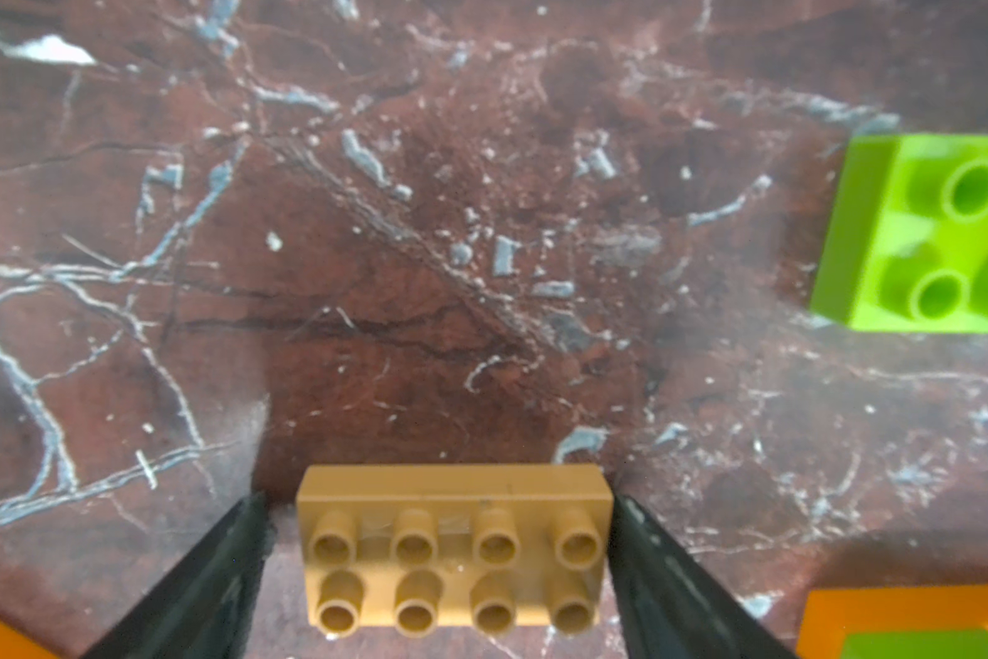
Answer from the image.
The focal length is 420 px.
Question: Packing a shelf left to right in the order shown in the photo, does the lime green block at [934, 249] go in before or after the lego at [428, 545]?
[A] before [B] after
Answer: [B] after

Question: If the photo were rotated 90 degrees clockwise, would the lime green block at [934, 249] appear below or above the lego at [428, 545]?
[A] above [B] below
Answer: [B] below

